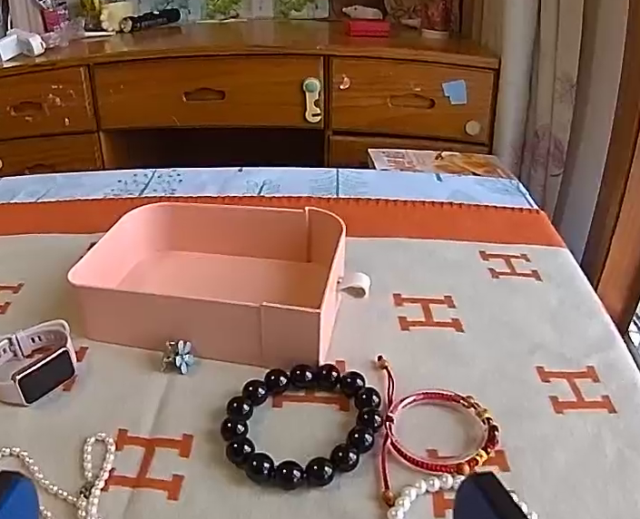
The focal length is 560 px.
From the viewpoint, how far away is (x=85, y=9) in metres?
1.411

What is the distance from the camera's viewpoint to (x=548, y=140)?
1.043 m

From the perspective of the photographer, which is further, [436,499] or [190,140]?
[190,140]

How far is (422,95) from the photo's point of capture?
41.85 inches

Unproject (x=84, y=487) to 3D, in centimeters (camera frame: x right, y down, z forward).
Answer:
(-12.1, 11.8, 25.3)

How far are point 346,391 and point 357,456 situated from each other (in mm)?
55

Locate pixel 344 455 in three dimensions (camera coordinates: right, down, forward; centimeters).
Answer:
(1.4, 10.0, 27.1)

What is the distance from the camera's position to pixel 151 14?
1.394m

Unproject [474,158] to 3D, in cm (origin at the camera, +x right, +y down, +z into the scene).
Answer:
(28.3, -18.7, 97.9)

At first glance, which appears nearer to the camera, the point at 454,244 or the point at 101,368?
the point at 101,368

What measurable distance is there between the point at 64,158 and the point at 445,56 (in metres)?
0.859

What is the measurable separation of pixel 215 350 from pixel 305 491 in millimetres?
116

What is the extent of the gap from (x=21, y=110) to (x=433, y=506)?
47.99 inches

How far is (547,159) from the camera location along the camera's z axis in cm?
106.1

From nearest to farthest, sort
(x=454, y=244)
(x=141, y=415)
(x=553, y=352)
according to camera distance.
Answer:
(x=141, y=415) < (x=553, y=352) < (x=454, y=244)

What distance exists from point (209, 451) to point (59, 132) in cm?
108.0

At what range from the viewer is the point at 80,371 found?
332mm

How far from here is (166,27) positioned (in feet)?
4.513

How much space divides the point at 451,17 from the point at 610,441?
111.9 cm

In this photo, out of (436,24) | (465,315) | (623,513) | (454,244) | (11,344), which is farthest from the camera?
(436,24)

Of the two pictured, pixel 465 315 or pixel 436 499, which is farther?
pixel 465 315

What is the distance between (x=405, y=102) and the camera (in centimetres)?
107.5

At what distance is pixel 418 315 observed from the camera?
15.56 inches
